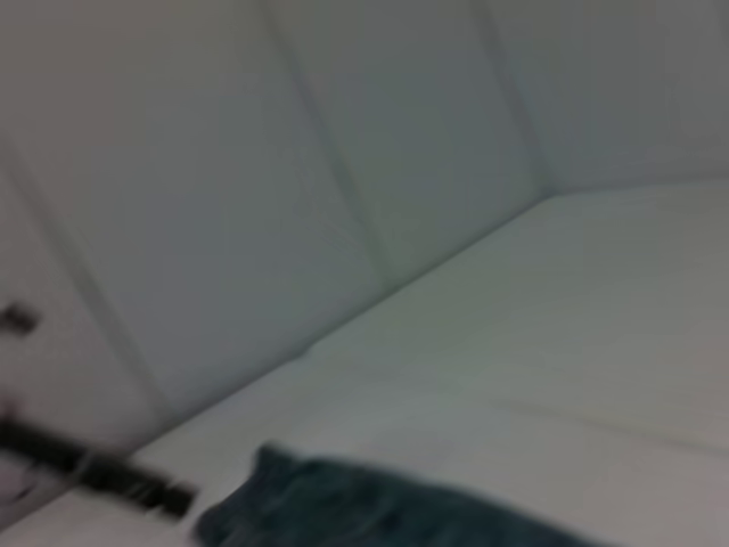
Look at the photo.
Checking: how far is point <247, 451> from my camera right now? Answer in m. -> 0.728 m
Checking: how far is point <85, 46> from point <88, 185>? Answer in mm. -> 155 mm
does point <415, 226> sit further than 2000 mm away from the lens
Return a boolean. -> false
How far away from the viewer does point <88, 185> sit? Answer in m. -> 0.786 m
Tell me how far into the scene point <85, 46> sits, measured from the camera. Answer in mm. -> 780 mm
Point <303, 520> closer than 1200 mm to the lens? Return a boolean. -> true
